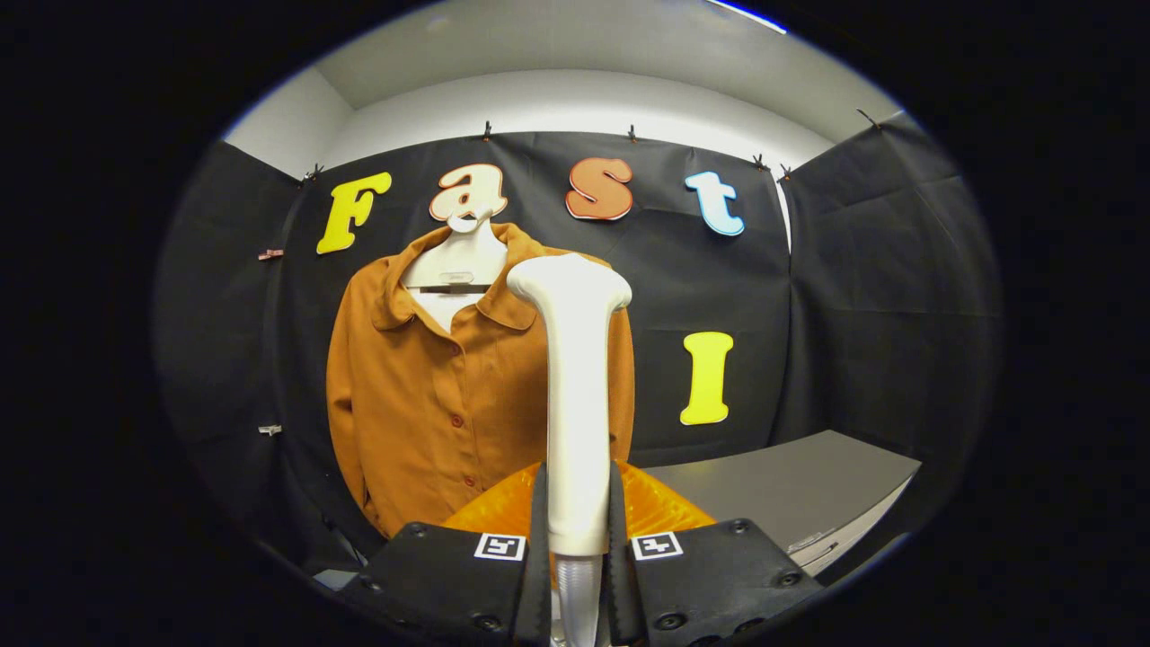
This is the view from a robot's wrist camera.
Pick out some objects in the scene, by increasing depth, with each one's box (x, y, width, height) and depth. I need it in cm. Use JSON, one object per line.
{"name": "brown button-up shirt", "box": [326, 223, 308, 314], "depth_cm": 30.2}
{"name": "white mannequin torso", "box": [401, 207, 107, 127], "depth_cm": 34.7}
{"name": "yellow letter", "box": [429, 164, 79, 57], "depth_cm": 73.8}
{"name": "yellow letter", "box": [680, 332, 53, 93], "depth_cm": 79.4}

